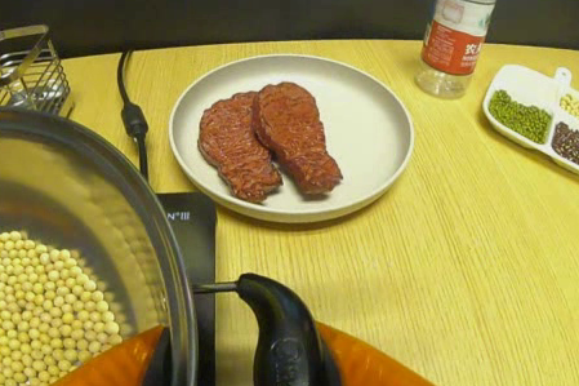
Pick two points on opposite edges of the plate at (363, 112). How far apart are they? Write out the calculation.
Real size ≈ 20.8 cm
Opposite edges: (170, 138), (413, 138)
Apparent size = 413 - 170 = 243 px
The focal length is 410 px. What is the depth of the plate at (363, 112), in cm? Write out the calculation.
Depth = focal length × real size / apparent size = 410 × 20.8 / 243 = 35.1 cm
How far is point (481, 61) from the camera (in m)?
0.455
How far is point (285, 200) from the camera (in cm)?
31.4
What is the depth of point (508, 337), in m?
0.209
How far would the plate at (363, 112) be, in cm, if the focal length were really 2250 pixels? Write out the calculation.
Depth = focal length × real size / apparent size = 2250 × 20.8 / 243 = 192.6 cm
